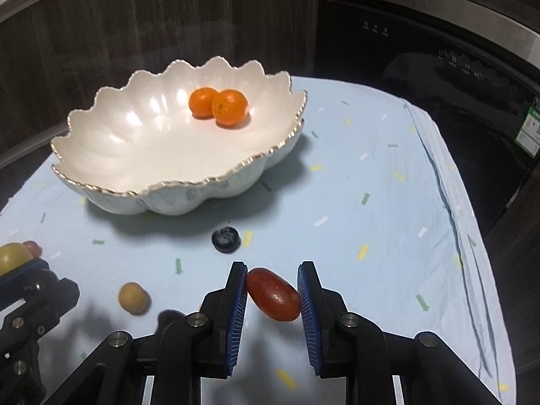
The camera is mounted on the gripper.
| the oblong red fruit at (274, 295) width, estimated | 0.7 in |
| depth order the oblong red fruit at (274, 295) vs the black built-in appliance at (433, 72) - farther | the black built-in appliance |
